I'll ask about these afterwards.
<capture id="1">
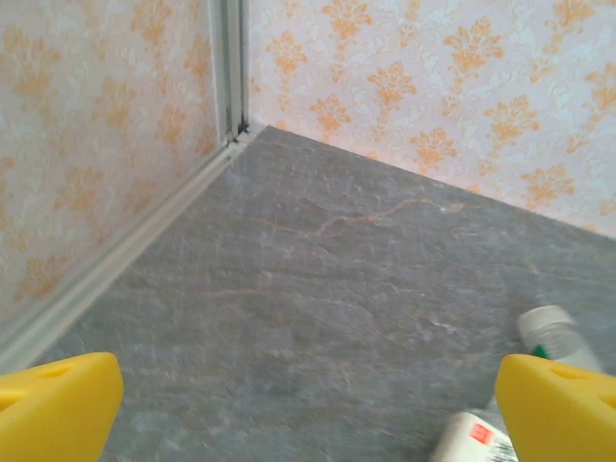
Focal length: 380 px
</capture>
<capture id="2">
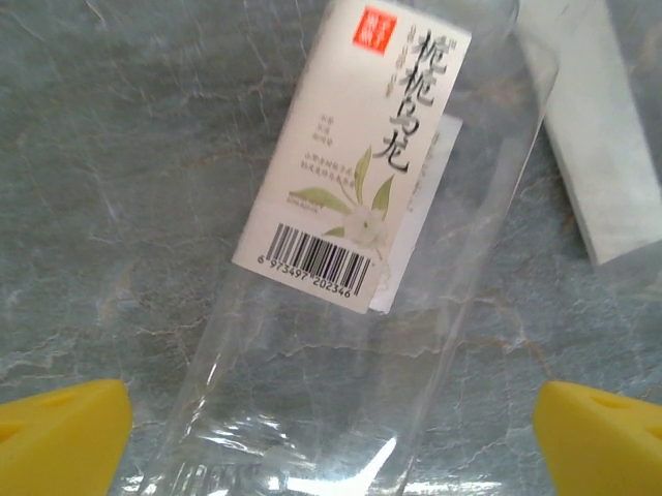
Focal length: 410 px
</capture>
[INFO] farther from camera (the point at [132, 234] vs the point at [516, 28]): point at [516, 28]
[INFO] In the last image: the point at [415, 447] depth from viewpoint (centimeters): 16.1
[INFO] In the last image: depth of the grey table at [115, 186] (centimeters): 14.0
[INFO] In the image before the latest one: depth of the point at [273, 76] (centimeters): 51.6
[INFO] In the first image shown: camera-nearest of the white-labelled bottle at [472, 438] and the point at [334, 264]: white-labelled bottle at [472, 438]
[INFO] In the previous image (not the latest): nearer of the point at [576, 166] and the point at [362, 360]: point at [362, 360]
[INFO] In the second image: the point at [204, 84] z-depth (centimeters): 14.4
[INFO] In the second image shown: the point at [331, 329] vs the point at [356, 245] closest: point at [356, 245]
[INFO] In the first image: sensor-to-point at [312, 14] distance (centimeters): 44.3
